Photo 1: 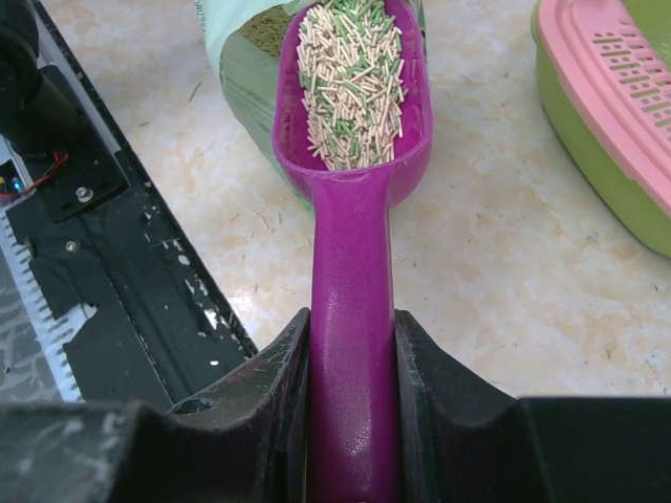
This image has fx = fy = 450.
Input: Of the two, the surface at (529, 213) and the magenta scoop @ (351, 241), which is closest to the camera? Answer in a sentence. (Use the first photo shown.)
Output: It's the magenta scoop @ (351, 241).
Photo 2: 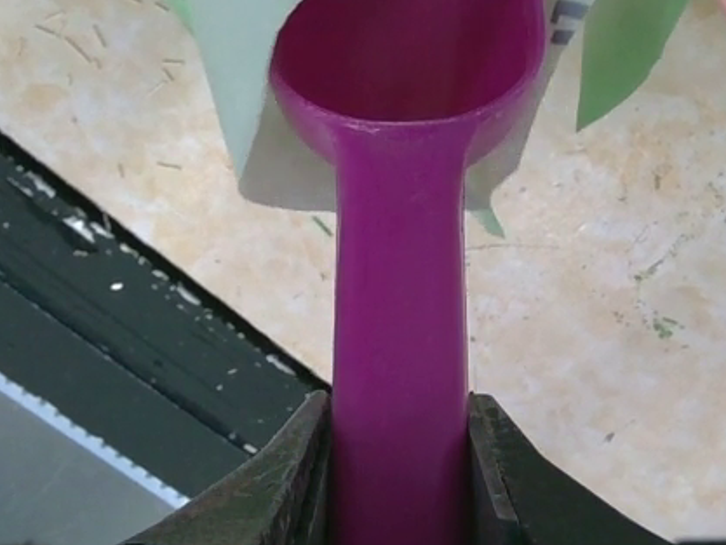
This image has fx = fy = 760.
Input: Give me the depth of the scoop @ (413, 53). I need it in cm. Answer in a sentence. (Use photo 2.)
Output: That's 14.9 cm.
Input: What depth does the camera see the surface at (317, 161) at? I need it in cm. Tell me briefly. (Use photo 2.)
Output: Close to 15.9 cm.
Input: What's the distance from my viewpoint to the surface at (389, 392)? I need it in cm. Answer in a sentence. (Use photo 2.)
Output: The camera is 11.8 cm from the surface at (389, 392).
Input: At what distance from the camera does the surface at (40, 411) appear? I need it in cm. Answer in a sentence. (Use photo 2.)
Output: The surface at (40, 411) sits about 45.8 cm away.
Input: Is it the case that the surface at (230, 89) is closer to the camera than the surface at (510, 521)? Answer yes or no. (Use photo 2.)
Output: No
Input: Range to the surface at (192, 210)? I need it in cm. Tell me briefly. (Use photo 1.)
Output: About 41.5 cm from the camera.
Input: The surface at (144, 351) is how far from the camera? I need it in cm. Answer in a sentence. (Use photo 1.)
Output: I'd say 35.6 cm.
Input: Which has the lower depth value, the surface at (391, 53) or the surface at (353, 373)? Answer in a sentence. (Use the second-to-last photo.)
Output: I'd say the surface at (353, 373).
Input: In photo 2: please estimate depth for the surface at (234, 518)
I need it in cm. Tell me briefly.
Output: About 8.5 cm from the camera.
